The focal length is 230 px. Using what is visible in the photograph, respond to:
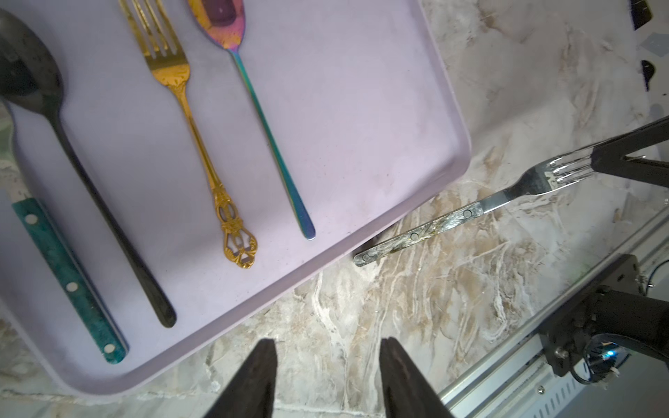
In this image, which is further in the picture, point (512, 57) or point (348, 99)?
point (512, 57)

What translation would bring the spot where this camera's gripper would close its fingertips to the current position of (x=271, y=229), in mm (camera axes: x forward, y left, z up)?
(102, 50, 40)

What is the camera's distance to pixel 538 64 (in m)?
0.287

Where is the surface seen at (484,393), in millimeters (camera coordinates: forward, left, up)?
(273, -179, -195)

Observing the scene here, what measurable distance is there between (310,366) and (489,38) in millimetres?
377

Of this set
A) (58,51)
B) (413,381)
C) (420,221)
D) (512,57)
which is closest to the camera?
(413,381)

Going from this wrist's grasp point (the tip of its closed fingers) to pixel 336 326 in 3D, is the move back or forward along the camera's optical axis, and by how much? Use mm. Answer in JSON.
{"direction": "forward", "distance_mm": 123}

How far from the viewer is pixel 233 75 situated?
0.609 ft

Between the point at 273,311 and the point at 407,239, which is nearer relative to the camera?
the point at 273,311

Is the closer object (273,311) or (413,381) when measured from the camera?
(413,381)

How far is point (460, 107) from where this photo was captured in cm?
25.6

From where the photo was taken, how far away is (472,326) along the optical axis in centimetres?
26.6

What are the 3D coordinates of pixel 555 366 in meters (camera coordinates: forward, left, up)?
(0.295, -0.285, -0.179)

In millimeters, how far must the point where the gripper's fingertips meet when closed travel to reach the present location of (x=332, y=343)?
137

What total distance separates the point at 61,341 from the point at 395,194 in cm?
27.7

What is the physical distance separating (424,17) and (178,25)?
0.216 meters

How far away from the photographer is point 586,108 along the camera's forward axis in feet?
1.032

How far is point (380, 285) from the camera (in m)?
0.231

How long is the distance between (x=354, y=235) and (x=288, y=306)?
8.4 centimetres

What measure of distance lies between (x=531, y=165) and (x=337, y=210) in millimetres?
258

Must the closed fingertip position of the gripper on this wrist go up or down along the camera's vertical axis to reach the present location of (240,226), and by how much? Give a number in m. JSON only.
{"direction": "up", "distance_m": 0.042}

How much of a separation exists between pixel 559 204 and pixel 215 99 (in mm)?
411

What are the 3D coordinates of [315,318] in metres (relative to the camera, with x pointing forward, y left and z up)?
(0.213, 0.014, -0.087)

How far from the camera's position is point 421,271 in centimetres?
24.4

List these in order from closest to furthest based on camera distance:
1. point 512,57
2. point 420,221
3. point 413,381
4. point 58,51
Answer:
point 413,381 → point 58,51 → point 420,221 → point 512,57

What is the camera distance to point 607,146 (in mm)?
168

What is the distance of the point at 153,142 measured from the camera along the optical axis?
0.171m
